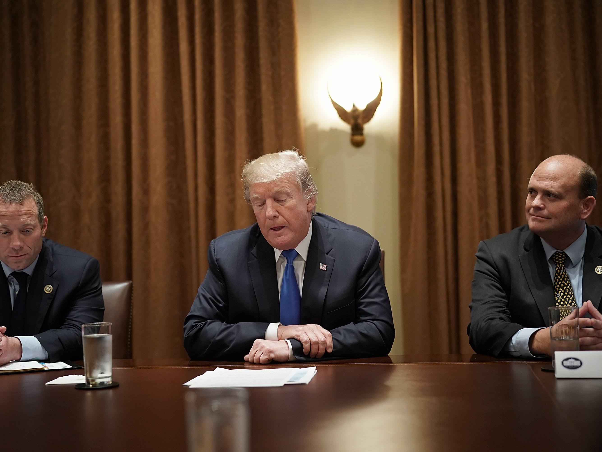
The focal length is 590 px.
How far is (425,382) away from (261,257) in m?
1.14

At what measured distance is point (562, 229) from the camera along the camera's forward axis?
2518 millimetres

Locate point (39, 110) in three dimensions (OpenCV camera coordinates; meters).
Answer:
(-1.72, -0.76, 3.87)

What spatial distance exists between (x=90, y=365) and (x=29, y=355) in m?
0.74

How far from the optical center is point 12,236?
254cm

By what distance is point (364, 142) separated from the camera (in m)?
3.72

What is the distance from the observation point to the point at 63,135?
12.4ft

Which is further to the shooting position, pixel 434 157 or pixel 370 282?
pixel 434 157

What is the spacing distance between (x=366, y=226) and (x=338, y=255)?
124 cm

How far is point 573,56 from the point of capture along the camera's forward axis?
11.5 feet

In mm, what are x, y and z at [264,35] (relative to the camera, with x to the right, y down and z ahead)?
(-223, -1172, 3637)

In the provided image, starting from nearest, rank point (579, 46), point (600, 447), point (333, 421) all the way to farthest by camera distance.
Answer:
1. point (600, 447)
2. point (333, 421)
3. point (579, 46)

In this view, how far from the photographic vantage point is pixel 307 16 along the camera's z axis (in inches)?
149

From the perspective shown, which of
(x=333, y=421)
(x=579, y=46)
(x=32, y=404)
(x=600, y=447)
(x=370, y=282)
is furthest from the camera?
(x=579, y=46)

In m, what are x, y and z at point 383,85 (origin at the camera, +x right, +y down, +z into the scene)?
(0.52, -0.88, 3.72)

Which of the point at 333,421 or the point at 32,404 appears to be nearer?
the point at 333,421

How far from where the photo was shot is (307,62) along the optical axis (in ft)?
12.4

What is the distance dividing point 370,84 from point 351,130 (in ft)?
1.00

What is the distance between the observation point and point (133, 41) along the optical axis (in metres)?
3.71

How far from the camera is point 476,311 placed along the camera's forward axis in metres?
2.40

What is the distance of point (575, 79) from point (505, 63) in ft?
1.36

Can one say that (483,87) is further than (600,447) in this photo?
Yes

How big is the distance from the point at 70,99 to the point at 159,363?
2425 millimetres
